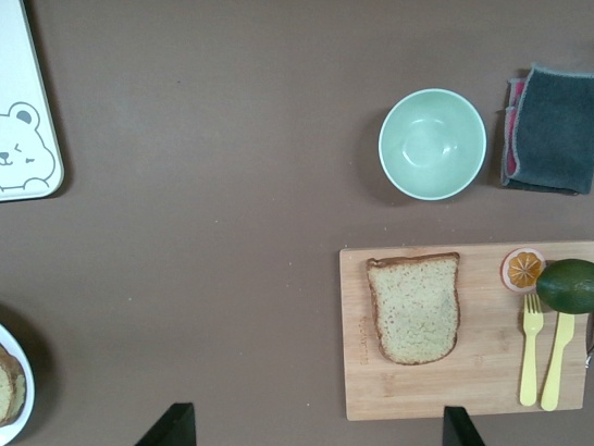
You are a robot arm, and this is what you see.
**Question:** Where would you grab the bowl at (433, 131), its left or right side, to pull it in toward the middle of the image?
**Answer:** Left

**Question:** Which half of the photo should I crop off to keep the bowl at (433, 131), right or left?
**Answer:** Left

